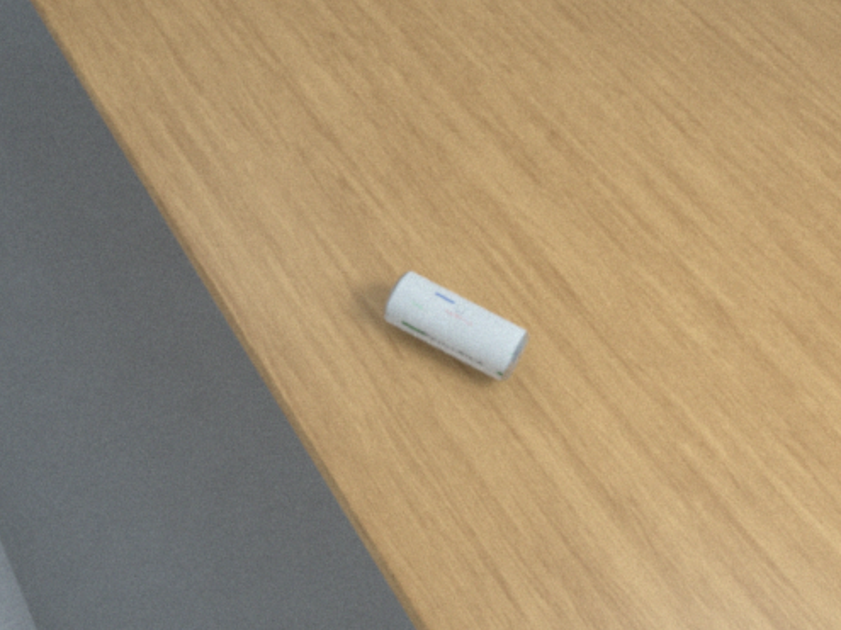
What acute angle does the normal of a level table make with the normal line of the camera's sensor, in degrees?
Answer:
34
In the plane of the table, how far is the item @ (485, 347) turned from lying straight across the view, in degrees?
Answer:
29
